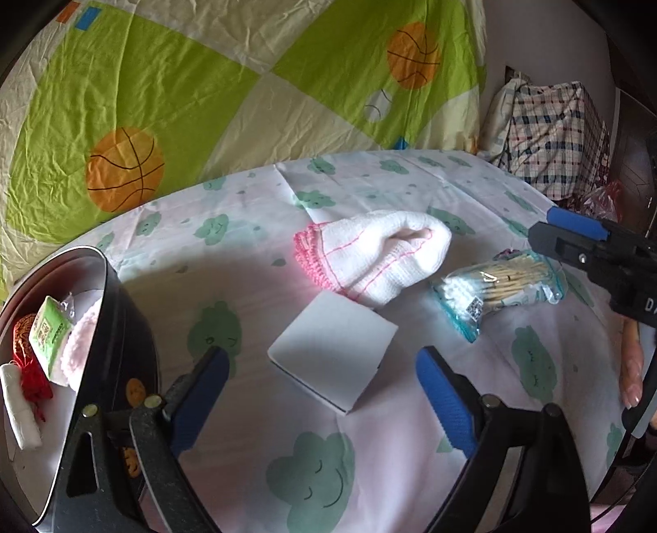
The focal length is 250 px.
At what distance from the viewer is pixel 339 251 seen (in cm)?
17.8

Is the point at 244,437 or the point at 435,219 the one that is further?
the point at 435,219

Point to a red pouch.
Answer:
(26, 361)

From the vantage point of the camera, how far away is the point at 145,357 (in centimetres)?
13.4

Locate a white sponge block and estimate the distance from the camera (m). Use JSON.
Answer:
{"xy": [332, 350], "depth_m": 0.130}

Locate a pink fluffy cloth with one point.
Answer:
[82, 345]

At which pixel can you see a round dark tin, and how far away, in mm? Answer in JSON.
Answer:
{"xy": [118, 328], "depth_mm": 113}

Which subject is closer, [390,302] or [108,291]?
[108,291]

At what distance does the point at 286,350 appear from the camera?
0.431 ft

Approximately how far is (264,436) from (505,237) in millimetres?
316

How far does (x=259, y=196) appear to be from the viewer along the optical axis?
1.040 feet

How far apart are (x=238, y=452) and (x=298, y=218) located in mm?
230

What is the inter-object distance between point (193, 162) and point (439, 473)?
466 millimetres

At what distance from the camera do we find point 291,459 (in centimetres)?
11.0

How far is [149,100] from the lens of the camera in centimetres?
21.6

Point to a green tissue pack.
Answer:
(49, 333)

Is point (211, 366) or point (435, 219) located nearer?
point (211, 366)

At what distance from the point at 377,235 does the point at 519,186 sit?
445 millimetres

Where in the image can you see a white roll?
(19, 409)

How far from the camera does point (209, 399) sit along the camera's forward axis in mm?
85

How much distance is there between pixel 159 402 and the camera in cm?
6.5

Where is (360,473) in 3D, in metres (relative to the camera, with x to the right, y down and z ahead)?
(0.020, 0.102, 0.102)

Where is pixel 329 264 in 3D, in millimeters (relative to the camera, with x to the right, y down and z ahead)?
(6, -11, 174)
